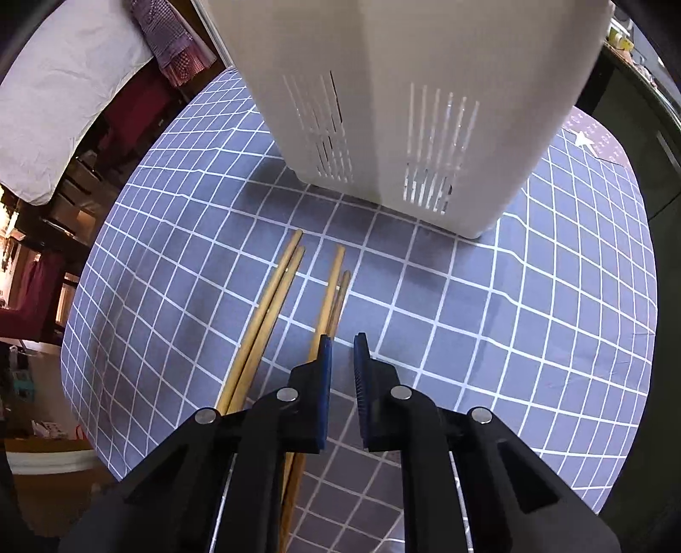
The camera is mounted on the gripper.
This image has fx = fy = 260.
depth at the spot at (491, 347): 12.6 centimeters
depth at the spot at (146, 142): 86.8 centimeters
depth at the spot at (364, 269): 15.1 centimeters
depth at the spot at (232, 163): 19.7 centimeters
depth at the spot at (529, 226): 14.2 centimeters
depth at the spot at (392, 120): 8.6 centimeters
